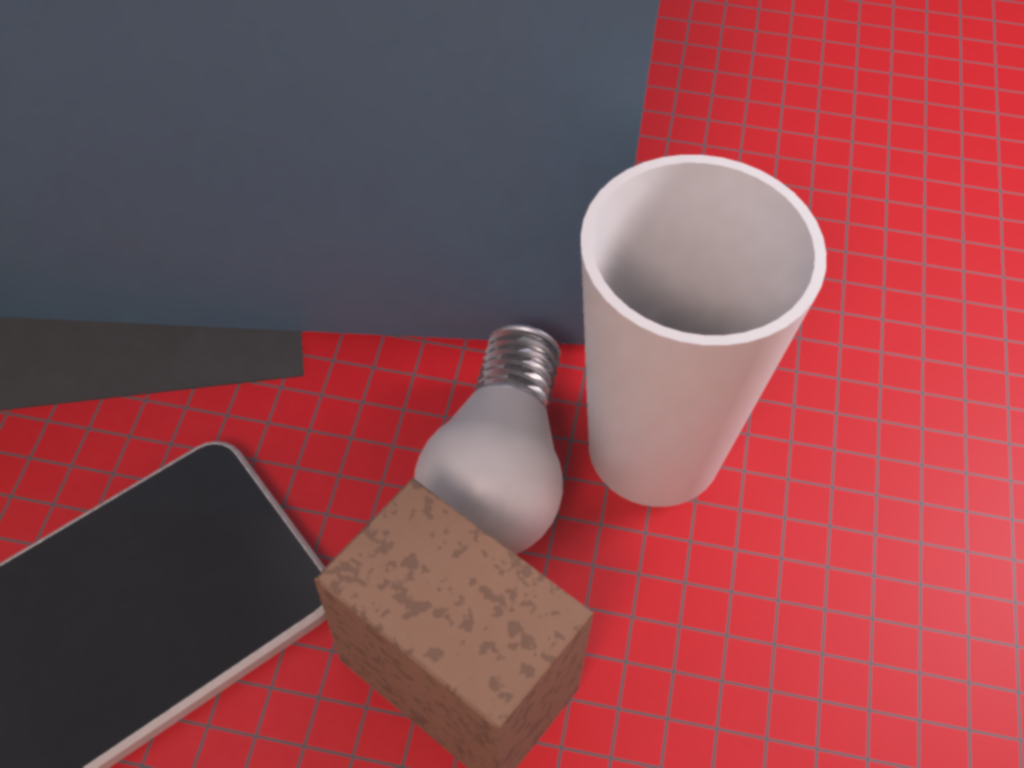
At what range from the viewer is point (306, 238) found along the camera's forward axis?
1.265 feet

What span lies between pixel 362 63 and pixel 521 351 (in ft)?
0.363

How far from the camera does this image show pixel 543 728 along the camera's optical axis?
1.135 feet

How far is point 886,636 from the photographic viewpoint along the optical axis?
1.217 feet

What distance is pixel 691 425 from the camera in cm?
33.8

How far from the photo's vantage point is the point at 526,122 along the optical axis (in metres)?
0.337

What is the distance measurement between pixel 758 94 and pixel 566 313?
160mm

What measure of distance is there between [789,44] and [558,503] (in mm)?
268

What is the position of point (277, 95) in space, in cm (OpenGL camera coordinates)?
(-6.7, 8.2, -33.3)

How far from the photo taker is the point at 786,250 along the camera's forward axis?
1.089 ft

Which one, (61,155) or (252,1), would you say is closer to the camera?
(252,1)

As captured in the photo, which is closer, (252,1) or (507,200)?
(252,1)

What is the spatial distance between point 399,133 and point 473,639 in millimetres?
148

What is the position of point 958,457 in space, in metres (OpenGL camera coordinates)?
(0.156, -0.026, -0.407)

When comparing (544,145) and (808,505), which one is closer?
(544,145)

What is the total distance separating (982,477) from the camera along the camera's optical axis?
15.86 inches

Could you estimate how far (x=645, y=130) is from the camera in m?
0.491
